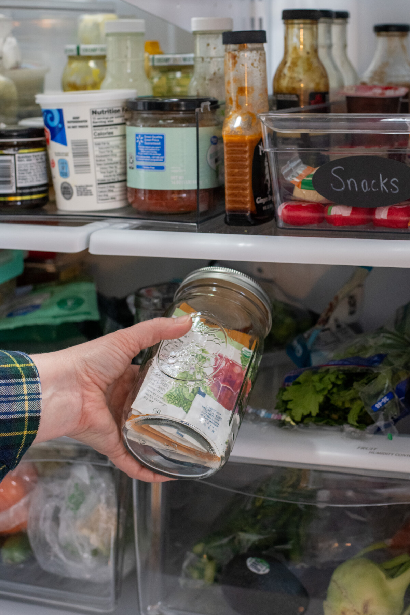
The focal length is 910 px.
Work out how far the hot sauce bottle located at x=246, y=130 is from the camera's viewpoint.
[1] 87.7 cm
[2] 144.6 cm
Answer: 1
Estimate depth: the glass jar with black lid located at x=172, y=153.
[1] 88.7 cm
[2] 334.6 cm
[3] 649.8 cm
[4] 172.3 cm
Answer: 1
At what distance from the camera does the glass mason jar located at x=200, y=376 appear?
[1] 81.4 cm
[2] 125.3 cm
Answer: 1
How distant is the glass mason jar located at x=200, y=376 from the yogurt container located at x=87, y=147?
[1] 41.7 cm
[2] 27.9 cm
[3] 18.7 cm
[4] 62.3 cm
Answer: 2
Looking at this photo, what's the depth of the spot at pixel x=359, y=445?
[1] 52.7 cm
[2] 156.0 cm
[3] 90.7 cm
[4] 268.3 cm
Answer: 3
